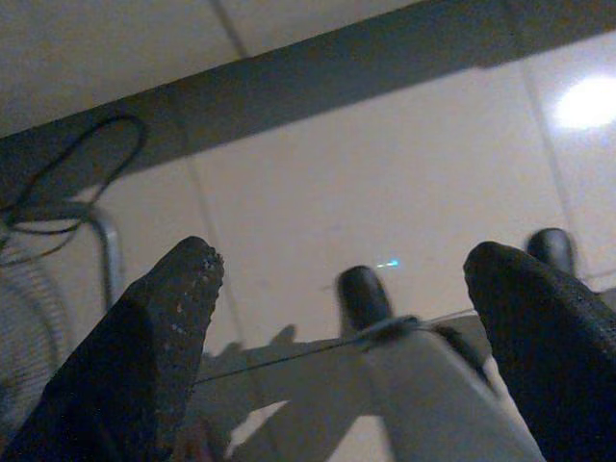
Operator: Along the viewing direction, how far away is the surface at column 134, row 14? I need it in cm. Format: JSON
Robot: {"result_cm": 40.2}
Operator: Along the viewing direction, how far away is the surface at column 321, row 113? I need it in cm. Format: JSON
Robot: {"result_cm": 63.9}
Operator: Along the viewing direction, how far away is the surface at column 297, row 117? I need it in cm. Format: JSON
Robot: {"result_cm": 64.2}
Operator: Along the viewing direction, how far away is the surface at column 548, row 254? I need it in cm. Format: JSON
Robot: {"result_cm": 59.8}
